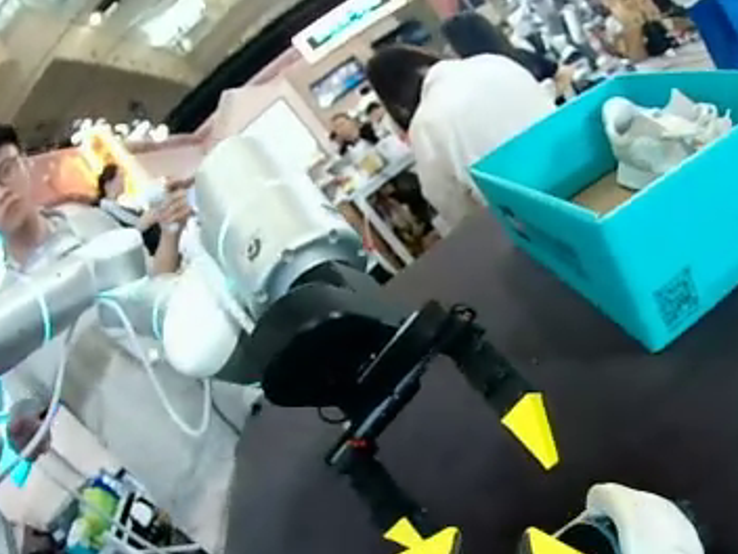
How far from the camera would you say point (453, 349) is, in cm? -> 24.2 cm
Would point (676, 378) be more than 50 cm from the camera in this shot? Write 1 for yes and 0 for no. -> 0
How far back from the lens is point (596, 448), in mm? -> 291 mm
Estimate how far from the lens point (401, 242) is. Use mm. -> 2907 mm
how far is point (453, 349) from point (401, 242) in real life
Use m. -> 2.683 m
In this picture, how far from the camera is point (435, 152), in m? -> 1.123 m
